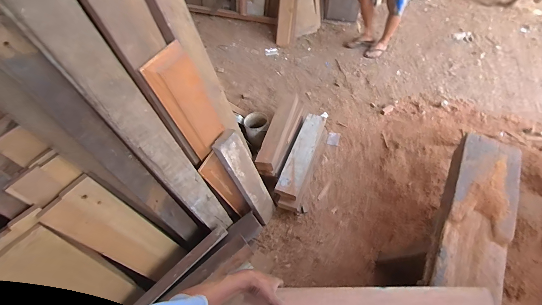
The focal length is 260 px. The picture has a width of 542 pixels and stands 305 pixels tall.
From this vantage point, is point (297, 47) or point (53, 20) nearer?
point (53, 20)

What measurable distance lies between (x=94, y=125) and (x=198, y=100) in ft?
1.185

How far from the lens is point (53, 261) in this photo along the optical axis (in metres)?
0.910

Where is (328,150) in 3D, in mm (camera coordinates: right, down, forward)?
(409, -15, 1845)

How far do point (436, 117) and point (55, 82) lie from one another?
2.210m

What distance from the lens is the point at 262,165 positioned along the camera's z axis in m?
1.536

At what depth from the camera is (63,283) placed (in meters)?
0.953

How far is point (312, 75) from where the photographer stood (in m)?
2.406

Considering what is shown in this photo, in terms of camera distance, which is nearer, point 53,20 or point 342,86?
point 53,20

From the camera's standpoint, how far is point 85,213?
945 mm

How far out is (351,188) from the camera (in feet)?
5.478

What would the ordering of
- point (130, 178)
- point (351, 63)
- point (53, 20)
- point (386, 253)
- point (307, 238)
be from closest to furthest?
point (53, 20) < point (130, 178) < point (386, 253) < point (307, 238) < point (351, 63)

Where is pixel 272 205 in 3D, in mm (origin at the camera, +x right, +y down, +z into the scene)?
(9, 311, 1522)

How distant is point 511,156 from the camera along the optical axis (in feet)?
3.069

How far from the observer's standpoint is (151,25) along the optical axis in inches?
31.94

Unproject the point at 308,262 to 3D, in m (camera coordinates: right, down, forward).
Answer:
(0.209, 0.612, 1.433)

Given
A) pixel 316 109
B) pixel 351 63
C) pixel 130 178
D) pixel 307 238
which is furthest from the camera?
pixel 351 63

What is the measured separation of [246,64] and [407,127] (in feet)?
5.208

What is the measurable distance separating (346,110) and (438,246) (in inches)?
55.81

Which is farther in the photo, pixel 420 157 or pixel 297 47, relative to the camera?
pixel 297 47

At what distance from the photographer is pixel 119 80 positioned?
2.352 feet

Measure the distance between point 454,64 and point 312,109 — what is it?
1.389m

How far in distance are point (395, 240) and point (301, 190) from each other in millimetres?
556
